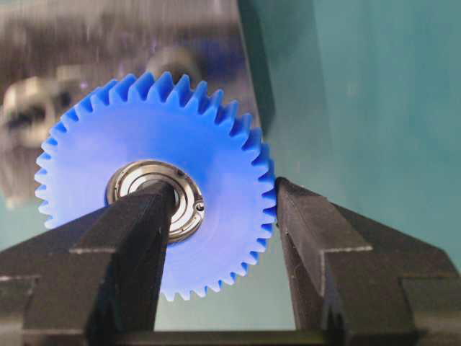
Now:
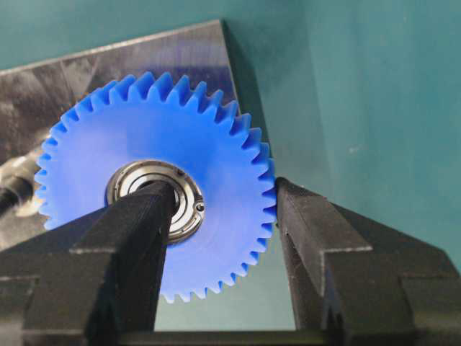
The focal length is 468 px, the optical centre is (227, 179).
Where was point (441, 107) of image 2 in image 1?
[439, 52]
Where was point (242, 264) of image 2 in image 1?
moved
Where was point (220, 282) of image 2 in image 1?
moved
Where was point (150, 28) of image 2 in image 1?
out of view
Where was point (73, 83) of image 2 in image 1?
[90, 22]
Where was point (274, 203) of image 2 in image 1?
moved
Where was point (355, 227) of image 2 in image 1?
on the gripper
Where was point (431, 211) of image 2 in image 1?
[429, 158]
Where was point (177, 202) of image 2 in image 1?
moved
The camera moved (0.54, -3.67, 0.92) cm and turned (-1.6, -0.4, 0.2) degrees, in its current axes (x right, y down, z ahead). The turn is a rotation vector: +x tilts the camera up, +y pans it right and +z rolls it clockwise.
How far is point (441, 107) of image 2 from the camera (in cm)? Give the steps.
In image 1: (439, 52)
Lens distortion: small
Corrected for the turn = (439, 52) rotated by (1.6, 0.4, -0.2) degrees = (444, 37)
Shift in y = 37 − 107 = -70 px
Pixels from centre = 37 − 179 = -142 px
Depth = (focal length × move down − pixels from centre × move ahead) / shift = (468 × (-3.67) − (-142) × 0.92) / (-70) = (-1717.56 − (-130.64)) / (-70) = -1586.92 / (-70) = 22.7 cm
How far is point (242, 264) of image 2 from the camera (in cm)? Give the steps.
In image 1: it moved, so can't triangulate
Estimated depth ≈ 16.5 cm
